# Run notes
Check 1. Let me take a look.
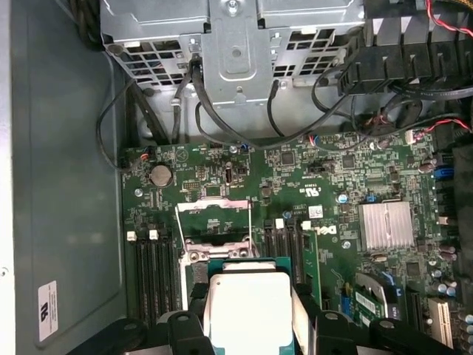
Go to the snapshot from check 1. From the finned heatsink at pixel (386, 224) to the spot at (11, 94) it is 291 millimetres.
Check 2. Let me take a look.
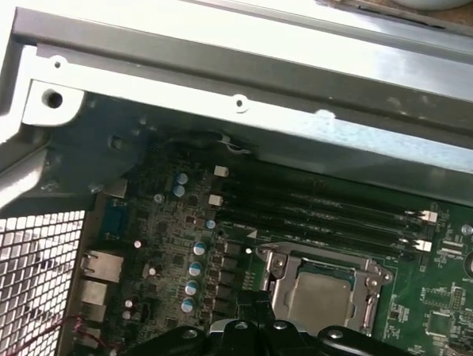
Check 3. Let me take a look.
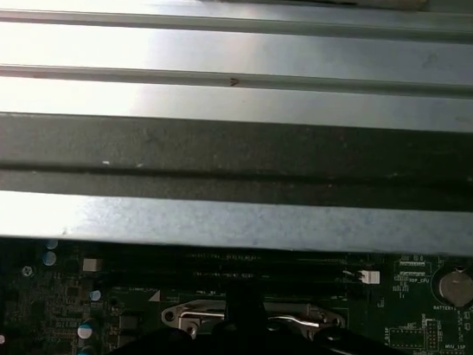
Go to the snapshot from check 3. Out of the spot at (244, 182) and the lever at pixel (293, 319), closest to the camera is the spot at (244, 182).
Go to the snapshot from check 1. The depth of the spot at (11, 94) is 140 millimetres.
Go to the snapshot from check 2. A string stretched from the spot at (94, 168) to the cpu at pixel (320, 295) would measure 171 millimetres.
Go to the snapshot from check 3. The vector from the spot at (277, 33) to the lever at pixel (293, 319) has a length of 184 millimetres.
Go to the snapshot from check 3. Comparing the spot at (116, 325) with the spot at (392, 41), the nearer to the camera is the spot at (116, 325).
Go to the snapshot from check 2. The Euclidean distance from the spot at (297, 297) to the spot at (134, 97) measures 187 millimetres.
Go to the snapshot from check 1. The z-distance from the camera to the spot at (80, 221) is 213 millimetres.
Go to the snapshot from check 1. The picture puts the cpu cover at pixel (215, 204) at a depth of 281 millimetres.
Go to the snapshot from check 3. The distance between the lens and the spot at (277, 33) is 238 millimetres.
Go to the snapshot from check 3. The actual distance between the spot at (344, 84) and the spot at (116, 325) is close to 211 millimetres.
